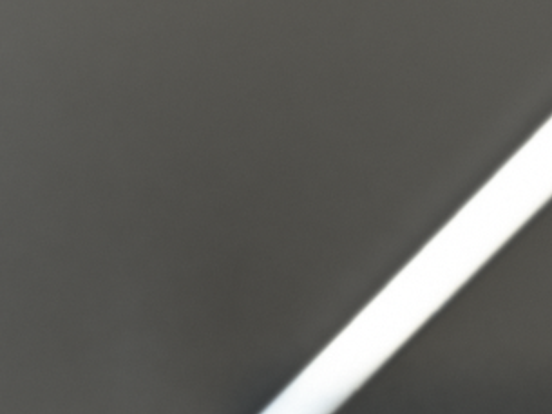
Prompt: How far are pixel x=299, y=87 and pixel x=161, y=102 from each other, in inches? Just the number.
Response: 0.7

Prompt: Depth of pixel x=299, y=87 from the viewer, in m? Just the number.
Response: 0.111

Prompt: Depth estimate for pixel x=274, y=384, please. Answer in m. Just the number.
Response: 0.128

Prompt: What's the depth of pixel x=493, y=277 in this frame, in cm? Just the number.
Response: 12.3

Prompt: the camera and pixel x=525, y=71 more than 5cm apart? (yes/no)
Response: Yes.

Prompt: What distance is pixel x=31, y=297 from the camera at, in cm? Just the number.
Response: 12.0

